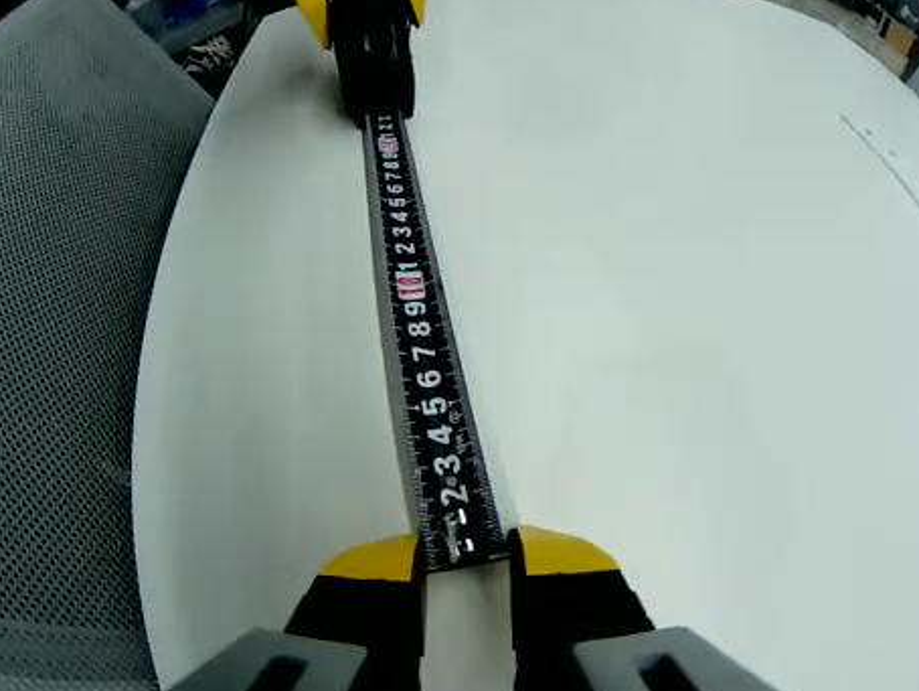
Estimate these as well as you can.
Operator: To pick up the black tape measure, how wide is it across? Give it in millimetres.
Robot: My estimate is 25 mm.
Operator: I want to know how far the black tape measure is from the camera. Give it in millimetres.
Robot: About 118 mm from the camera.
